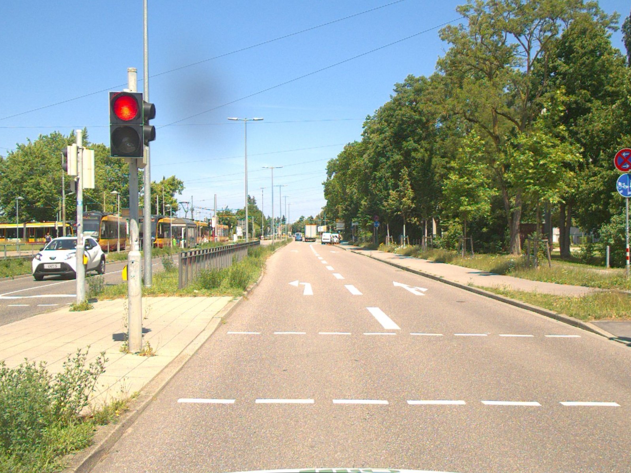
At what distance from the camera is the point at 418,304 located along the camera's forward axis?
1397 centimetres

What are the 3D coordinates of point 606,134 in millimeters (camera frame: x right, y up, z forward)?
(15598, 5201, 34050)

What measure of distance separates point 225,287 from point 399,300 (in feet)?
14.1

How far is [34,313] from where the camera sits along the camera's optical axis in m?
12.8

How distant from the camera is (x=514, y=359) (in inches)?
310

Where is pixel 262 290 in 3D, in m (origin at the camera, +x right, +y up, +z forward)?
(-1.45, -1.39, 17.31)

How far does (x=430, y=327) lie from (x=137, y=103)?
19.0 ft

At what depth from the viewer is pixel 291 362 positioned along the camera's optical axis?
7.58 meters

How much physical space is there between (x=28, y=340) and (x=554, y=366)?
6.71 m

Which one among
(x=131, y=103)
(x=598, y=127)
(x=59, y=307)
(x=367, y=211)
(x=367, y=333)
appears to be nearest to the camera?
(x=131, y=103)

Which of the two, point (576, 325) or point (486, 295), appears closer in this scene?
point (576, 325)

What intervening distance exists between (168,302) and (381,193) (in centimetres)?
4705

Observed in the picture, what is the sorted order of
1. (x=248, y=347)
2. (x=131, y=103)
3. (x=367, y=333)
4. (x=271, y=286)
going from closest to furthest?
(x=131, y=103)
(x=248, y=347)
(x=367, y=333)
(x=271, y=286)

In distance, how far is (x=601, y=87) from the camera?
3641cm

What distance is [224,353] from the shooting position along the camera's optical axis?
8164 millimetres

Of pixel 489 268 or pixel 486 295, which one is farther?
pixel 489 268

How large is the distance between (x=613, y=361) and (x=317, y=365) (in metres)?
3.67

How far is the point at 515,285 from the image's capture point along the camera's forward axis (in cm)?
1751

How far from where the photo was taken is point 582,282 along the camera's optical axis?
1775 centimetres

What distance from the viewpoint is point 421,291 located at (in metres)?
17.5

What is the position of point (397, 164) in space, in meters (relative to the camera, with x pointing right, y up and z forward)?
(7.58, 6.34, 58.95)

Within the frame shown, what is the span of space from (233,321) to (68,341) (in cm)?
326

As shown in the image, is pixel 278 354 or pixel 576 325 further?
pixel 576 325
